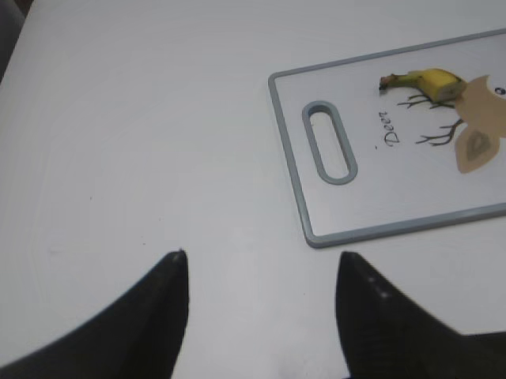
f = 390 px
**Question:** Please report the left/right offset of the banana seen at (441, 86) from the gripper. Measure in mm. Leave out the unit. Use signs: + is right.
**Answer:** 186

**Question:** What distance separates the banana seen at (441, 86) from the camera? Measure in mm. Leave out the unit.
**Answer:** 400

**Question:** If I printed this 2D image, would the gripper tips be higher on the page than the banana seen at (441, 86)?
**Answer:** no

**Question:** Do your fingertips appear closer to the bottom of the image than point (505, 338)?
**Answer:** no

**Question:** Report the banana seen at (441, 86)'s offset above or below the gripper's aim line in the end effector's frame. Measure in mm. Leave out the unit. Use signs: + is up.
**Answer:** 20

